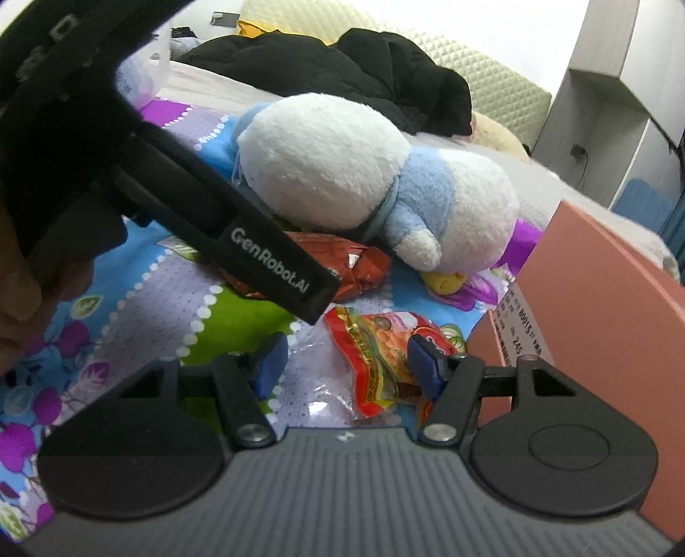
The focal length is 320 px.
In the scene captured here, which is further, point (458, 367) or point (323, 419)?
point (323, 419)

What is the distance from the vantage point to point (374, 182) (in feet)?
0.693

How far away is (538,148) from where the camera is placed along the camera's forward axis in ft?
5.252

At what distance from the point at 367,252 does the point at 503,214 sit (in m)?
0.109

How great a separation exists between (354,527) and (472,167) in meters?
0.241

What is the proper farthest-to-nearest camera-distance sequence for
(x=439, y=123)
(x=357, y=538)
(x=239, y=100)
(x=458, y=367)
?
(x=439, y=123)
(x=239, y=100)
(x=458, y=367)
(x=357, y=538)

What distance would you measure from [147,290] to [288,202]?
114mm

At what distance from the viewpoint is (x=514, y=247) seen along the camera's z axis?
32.0 centimetres

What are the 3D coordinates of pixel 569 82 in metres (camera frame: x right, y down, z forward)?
(1.355, -1.117, 1.345)

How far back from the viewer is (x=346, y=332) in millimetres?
163

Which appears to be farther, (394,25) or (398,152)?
(394,25)

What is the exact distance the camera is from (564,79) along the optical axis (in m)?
1.343

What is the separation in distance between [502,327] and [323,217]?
0.459 ft

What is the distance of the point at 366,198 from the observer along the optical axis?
214 mm

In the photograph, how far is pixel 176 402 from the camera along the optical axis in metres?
0.064

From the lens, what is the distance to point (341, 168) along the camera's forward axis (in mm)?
201

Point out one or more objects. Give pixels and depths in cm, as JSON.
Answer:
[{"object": "small packet", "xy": [385, 351], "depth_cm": 15.6}, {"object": "box", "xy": [600, 321], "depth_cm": 9.7}]

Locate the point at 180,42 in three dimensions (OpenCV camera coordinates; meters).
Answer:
(-0.449, -0.598, 0.611)
